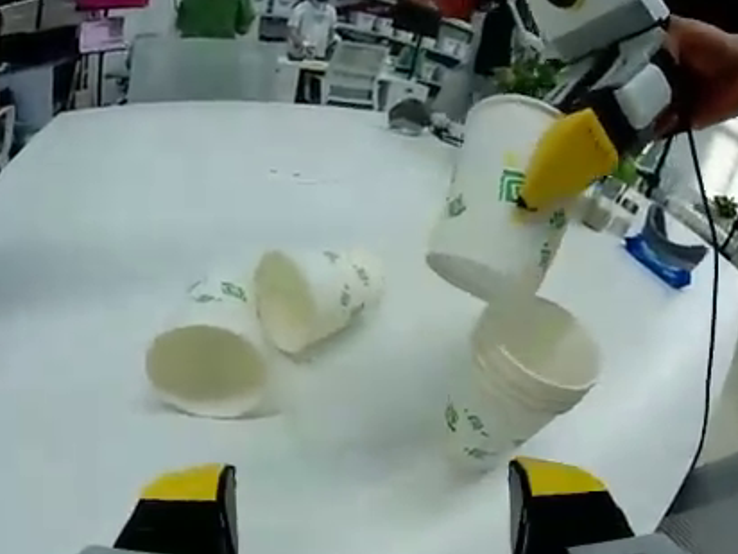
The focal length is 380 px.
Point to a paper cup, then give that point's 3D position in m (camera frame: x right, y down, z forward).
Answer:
[498, 196], at (0.055, -0.034, 0.151)

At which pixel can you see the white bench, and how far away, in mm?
[56, 217], 334 mm

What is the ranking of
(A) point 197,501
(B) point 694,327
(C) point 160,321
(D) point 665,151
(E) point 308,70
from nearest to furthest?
(A) point 197,501
(C) point 160,321
(B) point 694,327
(D) point 665,151
(E) point 308,70

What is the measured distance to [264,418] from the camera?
0.220m

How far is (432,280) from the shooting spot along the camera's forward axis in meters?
0.395

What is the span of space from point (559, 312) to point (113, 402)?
286mm

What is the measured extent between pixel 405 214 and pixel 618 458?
400mm

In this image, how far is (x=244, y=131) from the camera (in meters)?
0.708

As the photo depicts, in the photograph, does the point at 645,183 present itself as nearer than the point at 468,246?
No

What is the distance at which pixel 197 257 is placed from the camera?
0.338 metres

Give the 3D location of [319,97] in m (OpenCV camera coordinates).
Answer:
(-0.388, -1.418, 2.751)

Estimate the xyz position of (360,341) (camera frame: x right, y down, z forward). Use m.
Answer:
(-0.006, 0.051, 0.297)

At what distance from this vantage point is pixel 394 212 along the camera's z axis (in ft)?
1.696

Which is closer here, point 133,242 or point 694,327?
point 133,242

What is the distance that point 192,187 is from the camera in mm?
455

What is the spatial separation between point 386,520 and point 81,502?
0.575ft

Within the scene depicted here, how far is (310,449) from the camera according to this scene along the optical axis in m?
0.210

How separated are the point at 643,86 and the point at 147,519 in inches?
9.45

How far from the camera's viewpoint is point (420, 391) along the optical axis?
268 mm
